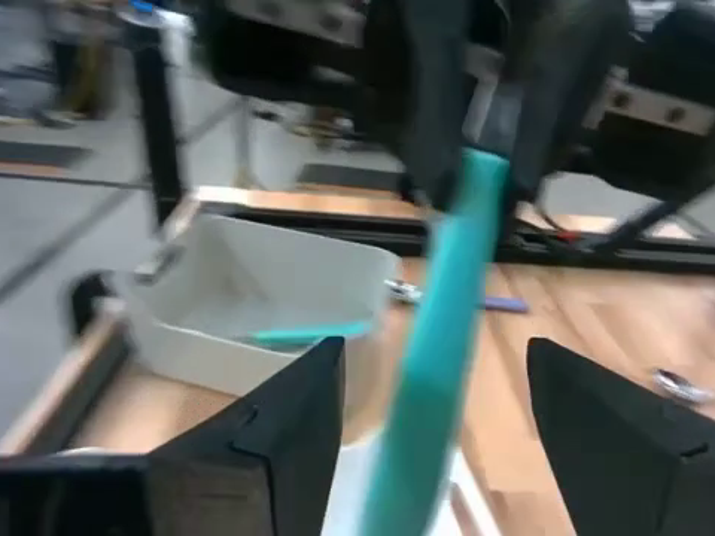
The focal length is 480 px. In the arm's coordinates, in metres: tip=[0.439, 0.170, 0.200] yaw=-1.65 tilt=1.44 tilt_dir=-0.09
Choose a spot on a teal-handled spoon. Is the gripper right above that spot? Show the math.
Teal-handled spoon: pixel (435, 319)
Spot straight below the gripper: (439, 356)
Offset right in the picture ≈ -0.001 m
Offset up in the picture ≈ 0.006 m
Picture right, in the arm's axes = (cos(yaw), sin(yaw)) = (cos(-1.65), sin(-1.65)) = (-0.079, -0.997)
Picture up, in the arm's axes = (-sin(yaw), cos(yaw)) = (0.997, -0.079)
Move = offset right × picture right + offset up × picture up = -0.001 × (-0.079, -0.997) + 0.006 × (0.997, -0.079) = (0.006, 0.001) m
Target = tip + move = (0.439, 0.170) + (0.006, 0.001) = (0.445, 0.171) m
Distance to move = √(0.006² + 0.001²) = 0.006 m
Lined up (within 0.02 m)? 0.006 < 0.02, so yes
